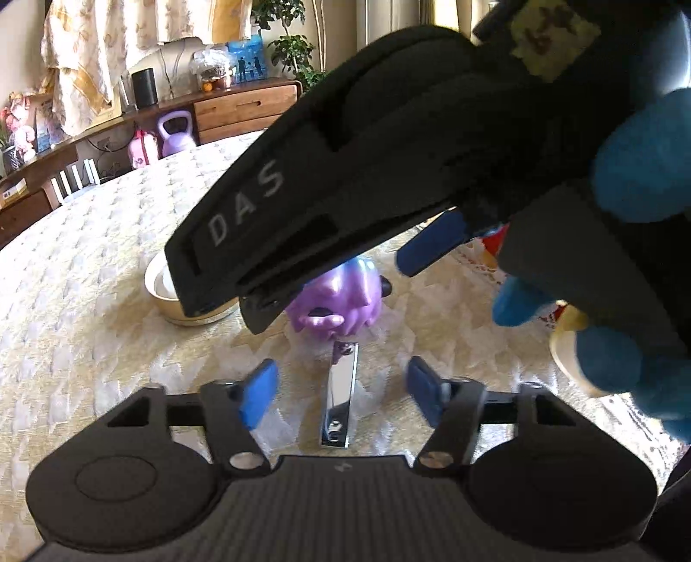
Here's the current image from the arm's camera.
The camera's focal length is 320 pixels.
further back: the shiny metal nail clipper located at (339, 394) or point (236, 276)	the shiny metal nail clipper located at (339, 394)
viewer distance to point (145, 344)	18.0 cm
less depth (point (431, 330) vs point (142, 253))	point (431, 330)
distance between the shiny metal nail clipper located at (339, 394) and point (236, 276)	10.4 cm
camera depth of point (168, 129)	126.2 cm
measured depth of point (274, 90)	132.3 cm
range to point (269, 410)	15.1 cm
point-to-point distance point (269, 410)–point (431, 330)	10.4 cm
